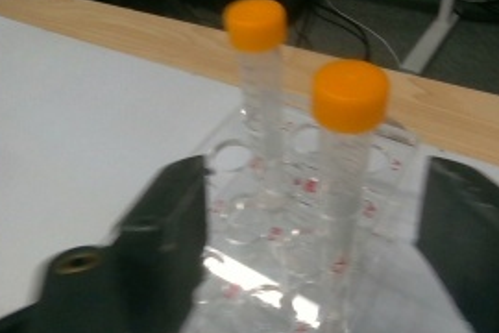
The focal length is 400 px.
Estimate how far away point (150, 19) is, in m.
0.458
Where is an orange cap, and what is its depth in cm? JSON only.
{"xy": [350, 82], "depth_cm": 10.7}
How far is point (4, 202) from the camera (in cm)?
25.4
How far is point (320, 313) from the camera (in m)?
0.181
